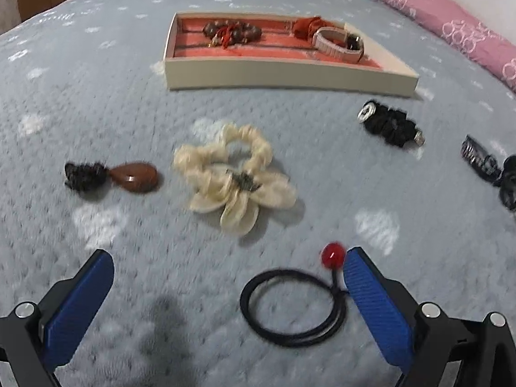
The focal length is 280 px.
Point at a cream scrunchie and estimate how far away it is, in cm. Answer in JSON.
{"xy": [245, 188], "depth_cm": 16.8}
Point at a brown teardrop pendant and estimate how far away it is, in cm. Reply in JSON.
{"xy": [140, 178], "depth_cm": 18.7}
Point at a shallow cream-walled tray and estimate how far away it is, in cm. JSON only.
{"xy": [193, 65], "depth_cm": 27.1}
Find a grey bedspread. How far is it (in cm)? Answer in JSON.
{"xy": [177, 345], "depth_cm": 11.3}
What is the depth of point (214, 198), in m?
0.162
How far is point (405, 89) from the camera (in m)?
0.310
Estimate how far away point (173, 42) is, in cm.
36.7
